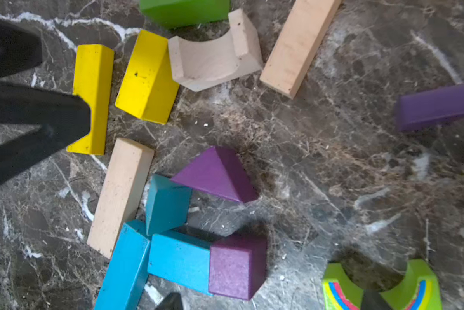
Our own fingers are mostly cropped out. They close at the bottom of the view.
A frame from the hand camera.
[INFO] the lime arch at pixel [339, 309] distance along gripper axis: 3.1 centimetres.
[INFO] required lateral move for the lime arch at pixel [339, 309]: Right.
